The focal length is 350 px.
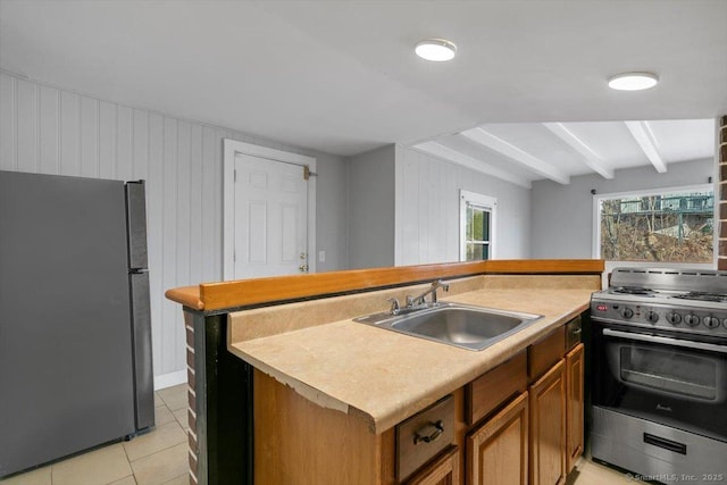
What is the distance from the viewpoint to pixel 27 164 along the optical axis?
2250 mm

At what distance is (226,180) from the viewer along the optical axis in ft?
10.4

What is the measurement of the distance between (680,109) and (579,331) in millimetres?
1838

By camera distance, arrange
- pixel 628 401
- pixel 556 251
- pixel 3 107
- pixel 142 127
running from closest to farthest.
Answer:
1. pixel 628 401
2. pixel 3 107
3. pixel 142 127
4. pixel 556 251

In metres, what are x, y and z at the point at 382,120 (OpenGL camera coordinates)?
(0.16, 1.05, -3.02)

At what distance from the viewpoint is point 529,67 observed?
75.1 inches

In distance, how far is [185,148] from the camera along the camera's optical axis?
2.94 metres

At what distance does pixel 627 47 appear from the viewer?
1.64 meters

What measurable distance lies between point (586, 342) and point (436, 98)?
71.5 inches

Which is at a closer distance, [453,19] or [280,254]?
[453,19]

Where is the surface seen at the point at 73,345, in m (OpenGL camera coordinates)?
(-1.61, -0.57, -1.93)

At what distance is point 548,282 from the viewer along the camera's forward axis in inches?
92.6

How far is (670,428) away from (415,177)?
118 inches

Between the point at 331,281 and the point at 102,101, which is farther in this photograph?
the point at 102,101

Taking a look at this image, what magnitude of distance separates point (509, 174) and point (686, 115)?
3.42m

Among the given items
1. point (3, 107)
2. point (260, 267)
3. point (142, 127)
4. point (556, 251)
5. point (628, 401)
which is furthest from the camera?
point (556, 251)

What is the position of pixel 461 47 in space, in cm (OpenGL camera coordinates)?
(49, 97, -173)

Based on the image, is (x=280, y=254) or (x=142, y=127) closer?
(x=142, y=127)

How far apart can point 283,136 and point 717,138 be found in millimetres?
3430

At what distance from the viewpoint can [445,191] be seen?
4570 mm

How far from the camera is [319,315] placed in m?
1.33

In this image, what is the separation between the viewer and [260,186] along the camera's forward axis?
11.2ft

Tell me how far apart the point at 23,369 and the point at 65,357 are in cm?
17
